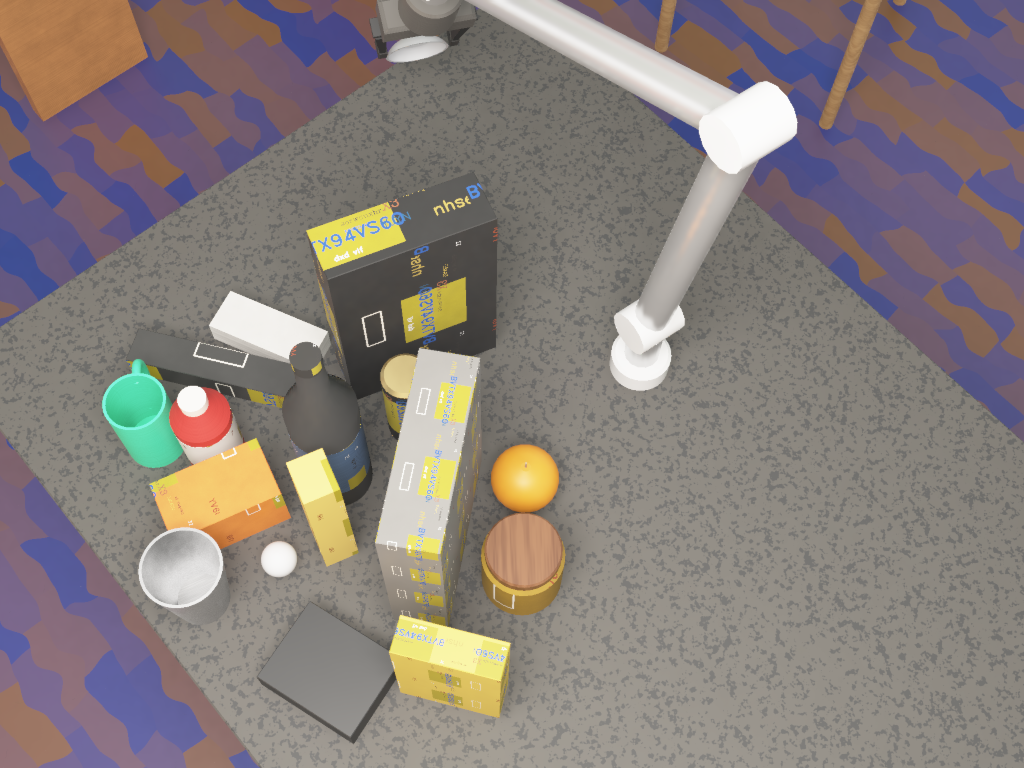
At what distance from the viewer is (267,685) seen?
1.338m

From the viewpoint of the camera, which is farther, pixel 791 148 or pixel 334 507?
pixel 791 148

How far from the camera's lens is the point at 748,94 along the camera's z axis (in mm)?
1029

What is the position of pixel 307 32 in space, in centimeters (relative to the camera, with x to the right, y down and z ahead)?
(-43.0, -74.0, 271.9)

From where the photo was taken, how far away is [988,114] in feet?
8.716

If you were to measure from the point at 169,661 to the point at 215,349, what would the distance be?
0.855 metres

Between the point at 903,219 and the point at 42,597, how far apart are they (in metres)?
1.746

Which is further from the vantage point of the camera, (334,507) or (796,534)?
(796,534)

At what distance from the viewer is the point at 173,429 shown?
4.537ft

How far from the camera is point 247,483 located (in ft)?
4.521

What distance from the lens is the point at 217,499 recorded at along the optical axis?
137.0 centimetres

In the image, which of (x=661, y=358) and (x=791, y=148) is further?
(x=791, y=148)

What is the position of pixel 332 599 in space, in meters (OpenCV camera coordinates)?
(-0.195, 0.234, 1.404)

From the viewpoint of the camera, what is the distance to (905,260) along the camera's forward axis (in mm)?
2503

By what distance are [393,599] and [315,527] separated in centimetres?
10.9

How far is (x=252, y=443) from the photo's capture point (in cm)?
139.8

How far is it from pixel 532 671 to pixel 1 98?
6.136 feet
